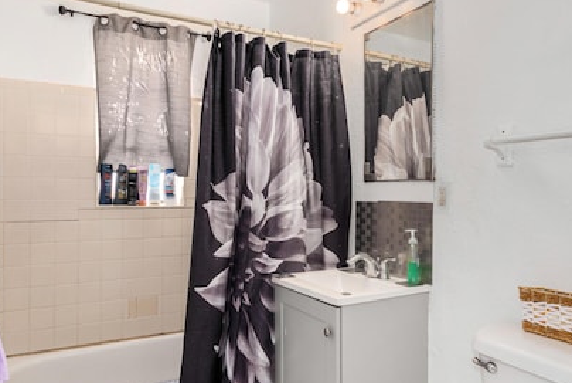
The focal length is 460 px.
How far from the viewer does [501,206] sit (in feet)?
4.84

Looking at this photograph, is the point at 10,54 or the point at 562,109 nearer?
the point at 562,109

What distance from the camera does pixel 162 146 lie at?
2044mm

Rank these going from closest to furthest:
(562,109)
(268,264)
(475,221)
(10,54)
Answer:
(562,109) → (475,221) → (268,264) → (10,54)

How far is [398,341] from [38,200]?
6.72 ft

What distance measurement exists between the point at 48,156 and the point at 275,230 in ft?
4.71

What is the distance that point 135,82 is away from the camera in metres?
1.98

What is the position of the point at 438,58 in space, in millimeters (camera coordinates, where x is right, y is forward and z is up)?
(591, 1734, 512)

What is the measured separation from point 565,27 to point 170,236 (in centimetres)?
237

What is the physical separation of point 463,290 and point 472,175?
0.42 metres

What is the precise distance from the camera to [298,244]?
2093 millimetres

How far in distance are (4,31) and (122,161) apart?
1.22m

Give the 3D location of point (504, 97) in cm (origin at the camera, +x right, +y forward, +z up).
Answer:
(73, 147, 31)

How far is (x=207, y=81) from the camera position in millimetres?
1983

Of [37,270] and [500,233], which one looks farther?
[37,270]

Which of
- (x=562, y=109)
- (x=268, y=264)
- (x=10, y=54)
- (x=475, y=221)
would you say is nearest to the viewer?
(x=562, y=109)

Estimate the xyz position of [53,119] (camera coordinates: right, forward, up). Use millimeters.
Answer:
(-1274, 2695, 397)

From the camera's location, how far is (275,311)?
2057 millimetres

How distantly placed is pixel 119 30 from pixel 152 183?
3.73 ft

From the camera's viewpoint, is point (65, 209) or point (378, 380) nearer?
point (378, 380)

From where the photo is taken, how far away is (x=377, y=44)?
2.06 m

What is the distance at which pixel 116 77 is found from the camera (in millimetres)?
1954

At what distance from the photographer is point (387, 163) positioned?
6.68 feet
